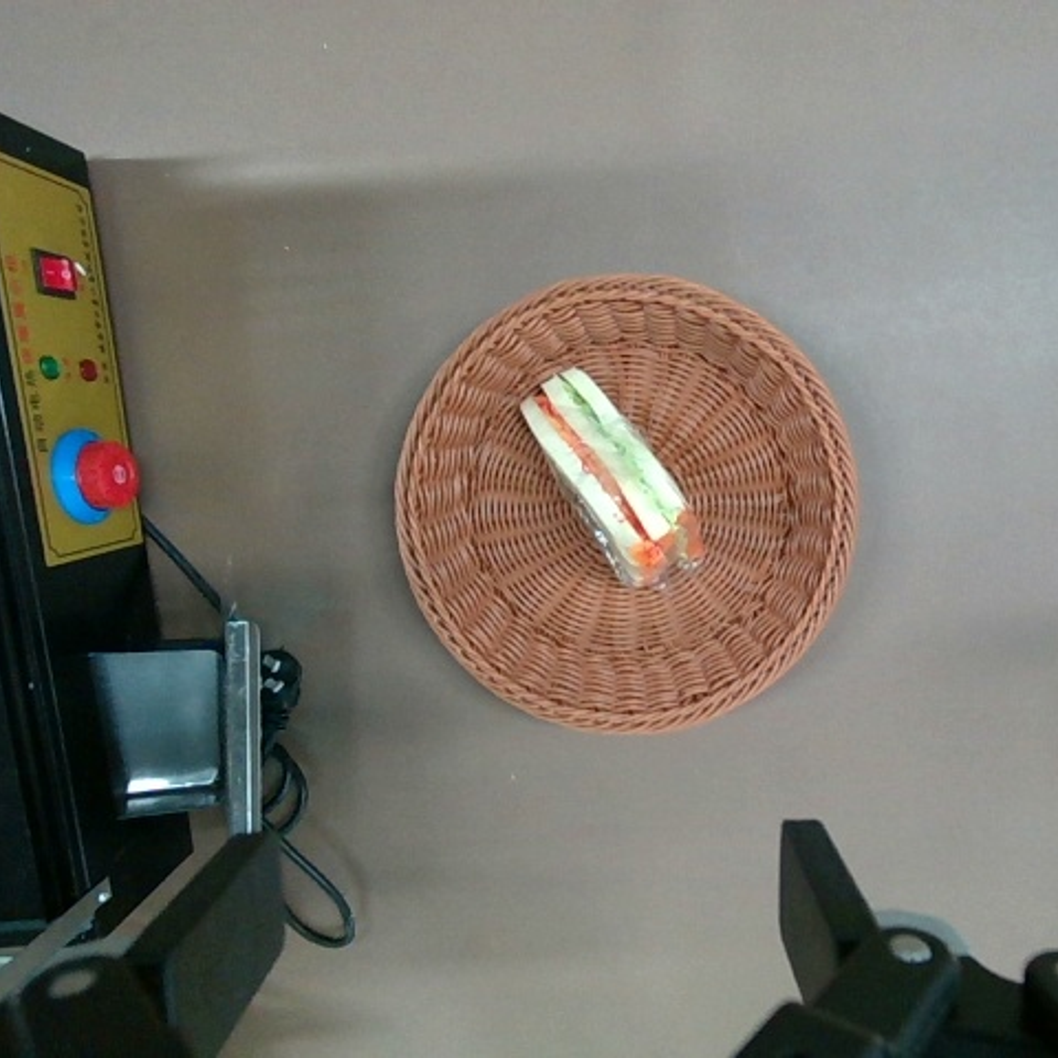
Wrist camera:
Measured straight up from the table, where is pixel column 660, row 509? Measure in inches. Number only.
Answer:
4.8
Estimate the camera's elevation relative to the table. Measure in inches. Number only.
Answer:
23.4
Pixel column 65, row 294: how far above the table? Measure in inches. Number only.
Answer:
2.4
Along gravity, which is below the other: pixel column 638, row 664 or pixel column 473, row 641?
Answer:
pixel column 638, row 664
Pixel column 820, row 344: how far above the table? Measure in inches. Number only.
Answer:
0.0
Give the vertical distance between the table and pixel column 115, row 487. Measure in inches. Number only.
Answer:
2.4
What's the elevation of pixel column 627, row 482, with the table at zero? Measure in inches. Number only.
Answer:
4.3
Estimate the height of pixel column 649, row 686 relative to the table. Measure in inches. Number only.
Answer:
1.3
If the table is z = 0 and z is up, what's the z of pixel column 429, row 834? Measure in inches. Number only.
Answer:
0.0
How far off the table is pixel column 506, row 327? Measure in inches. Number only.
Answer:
2.2
